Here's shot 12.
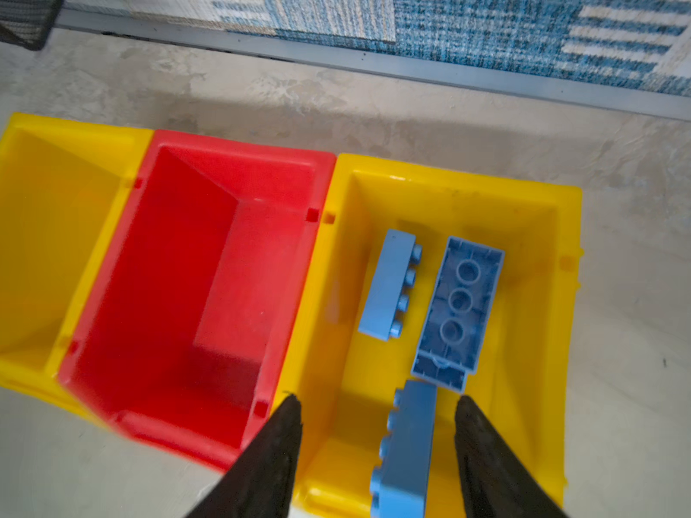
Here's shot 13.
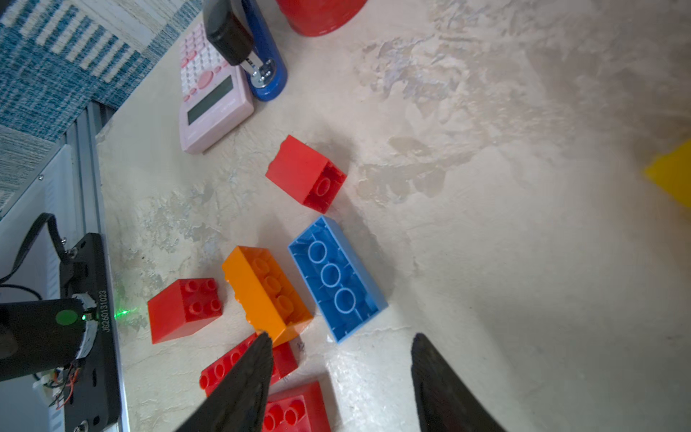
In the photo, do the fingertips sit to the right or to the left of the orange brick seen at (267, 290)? Right.
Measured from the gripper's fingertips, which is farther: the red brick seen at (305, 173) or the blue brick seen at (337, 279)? The red brick.
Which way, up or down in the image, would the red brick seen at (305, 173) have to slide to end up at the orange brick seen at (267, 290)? Down.
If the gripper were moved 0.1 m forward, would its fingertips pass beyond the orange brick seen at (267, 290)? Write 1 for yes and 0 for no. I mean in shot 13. 1
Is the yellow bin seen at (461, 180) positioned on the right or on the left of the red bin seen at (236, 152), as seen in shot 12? Right.
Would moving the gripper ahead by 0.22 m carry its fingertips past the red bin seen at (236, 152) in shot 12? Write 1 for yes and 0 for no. 1
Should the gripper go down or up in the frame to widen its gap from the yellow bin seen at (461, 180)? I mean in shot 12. Down.
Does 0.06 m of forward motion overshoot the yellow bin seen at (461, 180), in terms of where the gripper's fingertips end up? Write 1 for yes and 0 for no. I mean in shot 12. 0
